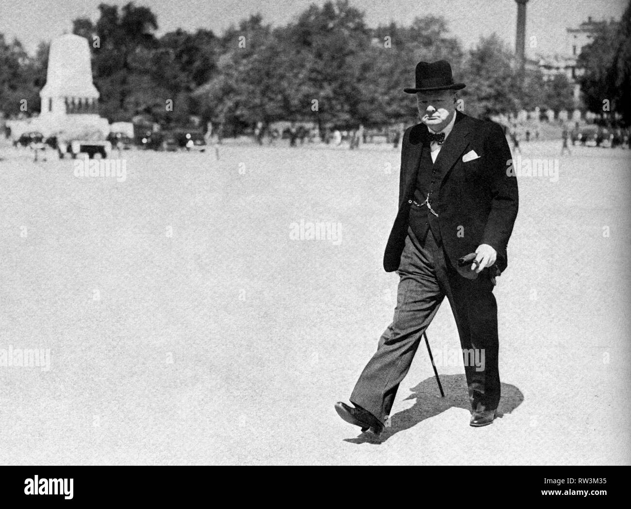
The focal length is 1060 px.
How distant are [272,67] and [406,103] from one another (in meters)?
8.72

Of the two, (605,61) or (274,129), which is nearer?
(605,61)

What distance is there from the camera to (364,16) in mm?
50094

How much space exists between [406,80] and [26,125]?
53.6 feet

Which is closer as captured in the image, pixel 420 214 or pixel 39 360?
pixel 420 214

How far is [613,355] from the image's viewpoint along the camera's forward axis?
271 inches

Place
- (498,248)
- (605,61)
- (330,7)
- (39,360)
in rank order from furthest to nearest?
(330,7)
(605,61)
(39,360)
(498,248)

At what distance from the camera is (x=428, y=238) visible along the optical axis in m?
5.23

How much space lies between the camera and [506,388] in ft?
20.5

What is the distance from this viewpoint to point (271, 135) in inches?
2023

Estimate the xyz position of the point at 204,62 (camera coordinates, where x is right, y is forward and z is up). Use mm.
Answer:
(-5953, 56875, 10219)

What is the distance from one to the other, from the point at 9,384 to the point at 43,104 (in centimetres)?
3840

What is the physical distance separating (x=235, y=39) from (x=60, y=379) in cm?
5045

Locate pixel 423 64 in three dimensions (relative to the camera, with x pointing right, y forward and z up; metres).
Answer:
(0.52, 5.13, 0.91)

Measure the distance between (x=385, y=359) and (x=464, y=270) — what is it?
0.59 m

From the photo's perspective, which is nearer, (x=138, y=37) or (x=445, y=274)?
(x=445, y=274)

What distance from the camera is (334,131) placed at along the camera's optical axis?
49250mm

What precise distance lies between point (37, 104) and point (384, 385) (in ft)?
148

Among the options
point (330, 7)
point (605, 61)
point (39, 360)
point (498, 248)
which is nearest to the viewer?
point (498, 248)

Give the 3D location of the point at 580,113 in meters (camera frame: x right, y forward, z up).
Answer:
(12.03, 48.25, 6.40)

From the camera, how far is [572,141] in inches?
1574

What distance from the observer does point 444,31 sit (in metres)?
44.5

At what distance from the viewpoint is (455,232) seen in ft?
17.0
